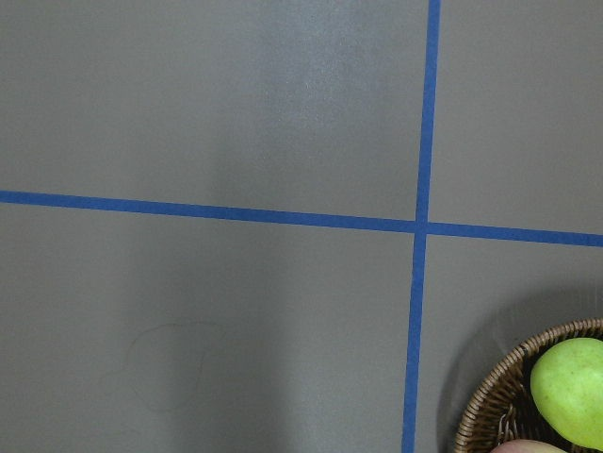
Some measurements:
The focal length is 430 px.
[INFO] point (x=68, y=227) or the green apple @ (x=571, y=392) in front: the green apple @ (x=571, y=392)
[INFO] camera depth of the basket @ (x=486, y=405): 33.1 cm
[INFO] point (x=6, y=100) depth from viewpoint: 36.6 cm
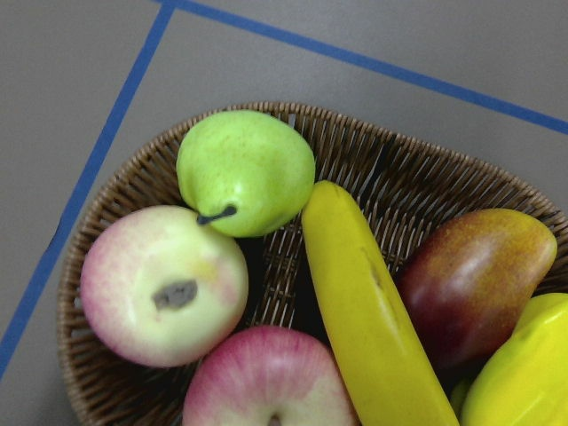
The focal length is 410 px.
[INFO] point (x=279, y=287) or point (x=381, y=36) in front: point (x=279, y=287)
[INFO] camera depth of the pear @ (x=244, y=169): 19.6 cm
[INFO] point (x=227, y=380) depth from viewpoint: 18.9 cm
